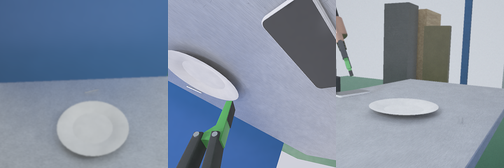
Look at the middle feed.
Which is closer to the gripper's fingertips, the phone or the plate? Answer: I'd say the phone.
